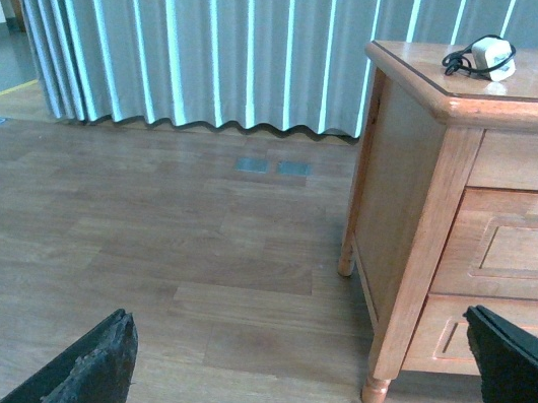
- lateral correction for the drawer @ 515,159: right
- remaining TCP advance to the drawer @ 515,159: 31.7 centimeters
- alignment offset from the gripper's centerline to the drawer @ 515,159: 25.3 centimeters right and 6.2 centimeters down
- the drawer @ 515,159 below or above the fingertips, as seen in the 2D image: above
